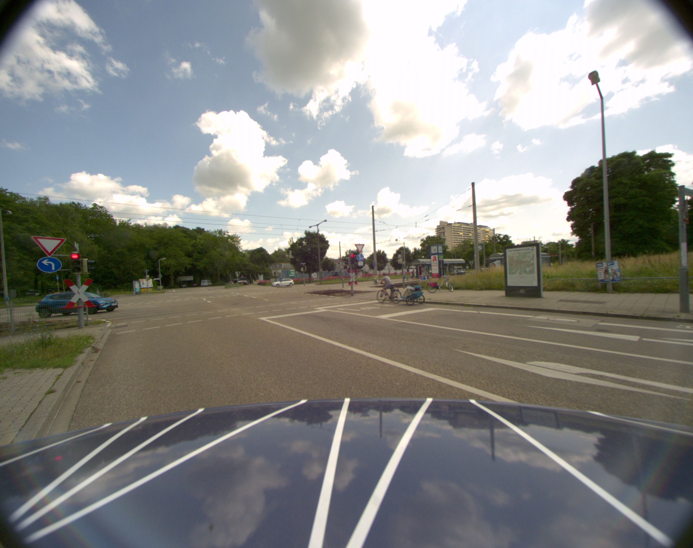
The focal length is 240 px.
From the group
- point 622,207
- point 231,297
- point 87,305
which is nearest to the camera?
point 87,305

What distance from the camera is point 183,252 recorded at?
66.8 meters

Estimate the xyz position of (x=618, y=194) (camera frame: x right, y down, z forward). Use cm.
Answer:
(4461, -1355, 4010)

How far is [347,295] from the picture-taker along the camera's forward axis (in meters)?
21.6

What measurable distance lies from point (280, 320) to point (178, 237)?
74.5m

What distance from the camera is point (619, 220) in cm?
3977

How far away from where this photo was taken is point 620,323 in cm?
680

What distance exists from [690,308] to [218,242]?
82369mm

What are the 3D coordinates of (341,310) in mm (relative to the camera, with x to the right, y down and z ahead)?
(-321, 1655, 11961)

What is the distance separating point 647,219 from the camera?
38.8m

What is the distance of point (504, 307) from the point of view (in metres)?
9.79

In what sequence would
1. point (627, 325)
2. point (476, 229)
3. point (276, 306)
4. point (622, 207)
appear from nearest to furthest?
point (627, 325) < point (276, 306) < point (476, 229) < point (622, 207)

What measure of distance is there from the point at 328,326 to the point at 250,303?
38.7 ft

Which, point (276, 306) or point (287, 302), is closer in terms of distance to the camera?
point (276, 306)

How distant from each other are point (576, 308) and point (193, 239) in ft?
296

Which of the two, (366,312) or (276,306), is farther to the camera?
(276,306)

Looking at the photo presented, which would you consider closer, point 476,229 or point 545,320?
point 545,320

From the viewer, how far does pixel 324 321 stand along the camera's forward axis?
8.91 metres

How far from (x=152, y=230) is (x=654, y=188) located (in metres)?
114

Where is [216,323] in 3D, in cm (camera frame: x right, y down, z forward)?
(-543, 190, 1003)

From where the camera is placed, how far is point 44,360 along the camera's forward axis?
526cm

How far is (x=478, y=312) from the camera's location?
9.74 m

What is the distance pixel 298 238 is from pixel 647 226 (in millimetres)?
61411
